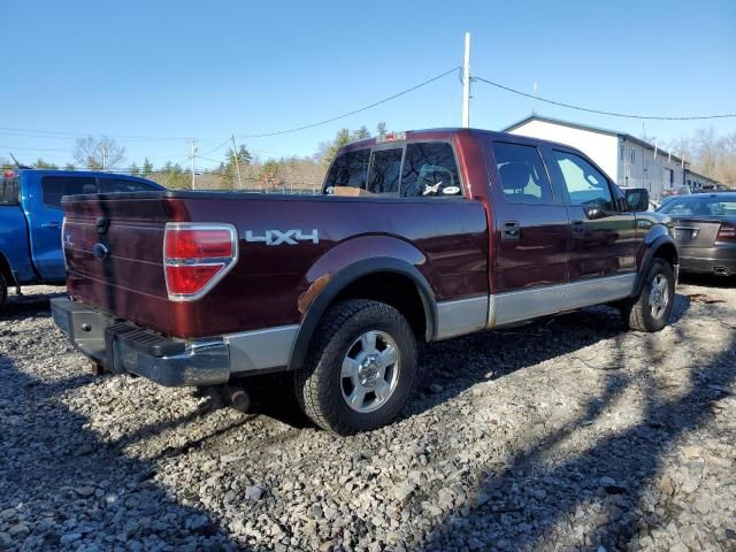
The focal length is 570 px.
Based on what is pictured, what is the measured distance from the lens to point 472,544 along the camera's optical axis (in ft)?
8.13

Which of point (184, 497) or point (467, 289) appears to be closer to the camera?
point (184, 497)

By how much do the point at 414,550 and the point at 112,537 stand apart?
4.27ft

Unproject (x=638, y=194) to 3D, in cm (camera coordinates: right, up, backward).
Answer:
(264, 79, -558)

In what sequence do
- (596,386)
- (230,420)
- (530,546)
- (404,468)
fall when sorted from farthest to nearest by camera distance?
(596,386) > (230,420) > (404,468) > (530,546)

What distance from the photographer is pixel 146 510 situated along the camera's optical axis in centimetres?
270

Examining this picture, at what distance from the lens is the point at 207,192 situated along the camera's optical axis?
2777 millimetres

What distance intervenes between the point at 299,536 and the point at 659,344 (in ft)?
15.1

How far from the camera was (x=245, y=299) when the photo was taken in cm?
286

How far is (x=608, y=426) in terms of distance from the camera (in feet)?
12.2

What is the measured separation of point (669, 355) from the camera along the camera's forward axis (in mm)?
5328

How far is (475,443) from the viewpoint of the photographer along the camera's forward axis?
3.44 m

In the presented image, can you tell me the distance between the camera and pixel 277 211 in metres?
2.95

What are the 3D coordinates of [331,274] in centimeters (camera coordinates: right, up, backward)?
(-20, 1, -318)

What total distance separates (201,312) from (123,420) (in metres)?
1.47

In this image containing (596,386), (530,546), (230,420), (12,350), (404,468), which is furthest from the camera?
(12,350)

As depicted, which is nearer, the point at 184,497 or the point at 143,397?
the point at 184,497

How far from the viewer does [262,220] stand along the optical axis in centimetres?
288

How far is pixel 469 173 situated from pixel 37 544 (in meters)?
3.32

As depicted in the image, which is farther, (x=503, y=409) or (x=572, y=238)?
(x=572, y=238)

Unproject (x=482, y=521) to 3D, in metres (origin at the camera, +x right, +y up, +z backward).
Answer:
(0.53, -1.13, -2.64)

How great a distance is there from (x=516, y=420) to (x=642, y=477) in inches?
35.5

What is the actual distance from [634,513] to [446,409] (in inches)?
58.1
